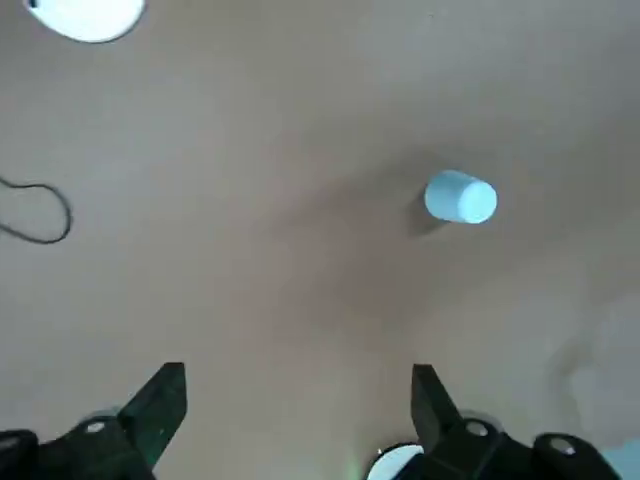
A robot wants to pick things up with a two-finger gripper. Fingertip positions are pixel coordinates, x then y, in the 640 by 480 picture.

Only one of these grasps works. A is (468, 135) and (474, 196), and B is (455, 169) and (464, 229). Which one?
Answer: B

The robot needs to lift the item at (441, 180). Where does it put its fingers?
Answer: [[452, 227], [471, 169]]

